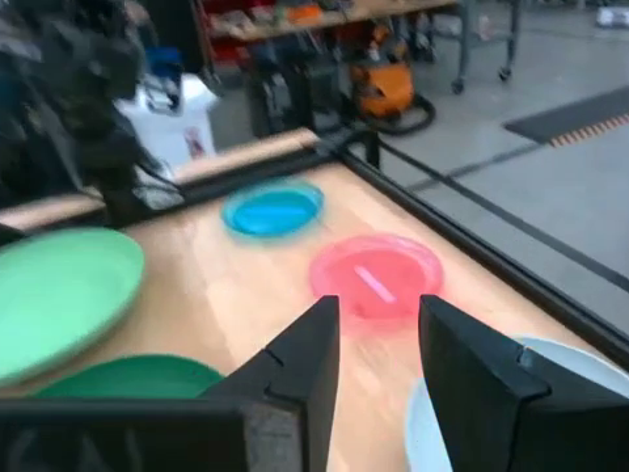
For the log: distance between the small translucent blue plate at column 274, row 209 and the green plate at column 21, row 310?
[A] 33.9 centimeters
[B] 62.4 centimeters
[A]
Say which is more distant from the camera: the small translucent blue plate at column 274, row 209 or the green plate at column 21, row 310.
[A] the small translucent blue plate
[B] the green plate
[A]
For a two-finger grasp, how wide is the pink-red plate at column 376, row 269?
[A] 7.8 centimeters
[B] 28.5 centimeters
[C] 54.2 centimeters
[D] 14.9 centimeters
[D]
